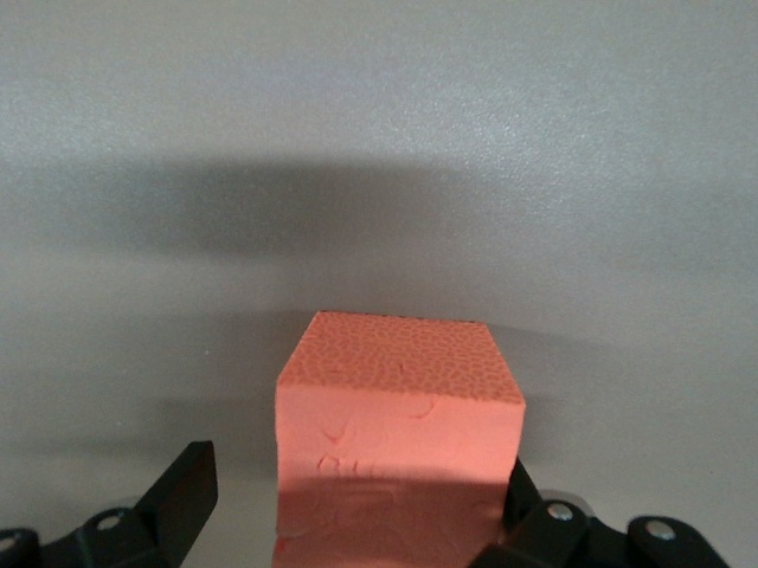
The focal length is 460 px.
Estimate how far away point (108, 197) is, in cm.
15.3
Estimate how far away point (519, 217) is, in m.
0.149
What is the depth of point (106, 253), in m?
0.158
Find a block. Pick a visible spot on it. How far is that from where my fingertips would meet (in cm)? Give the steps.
Where the fingertips would meet: at (351, 452), depth ≈ 16.4 cm
Block: at (400, 408), depth ≈ 11.1 cm
Forward = object depth − fingertip depth = 11.1 − 16.4 = -5.3 cm
Right of the fingertips ≈ 1.5 cm
Down from the fingertips ≈ -3.0 cm
Straight-line distance = √(forward² + right² + down²) = √((-5.3)² + 1.5² + (-3.0)²) = 6.3 cm
